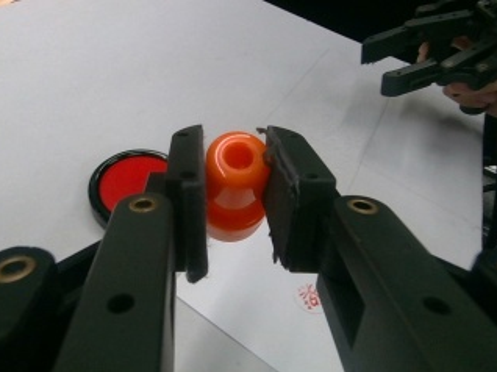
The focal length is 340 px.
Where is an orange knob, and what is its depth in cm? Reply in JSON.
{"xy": [236, 168], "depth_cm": 10.4}
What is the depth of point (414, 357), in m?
0.046
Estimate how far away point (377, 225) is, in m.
0.069
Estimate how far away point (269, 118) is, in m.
0.315
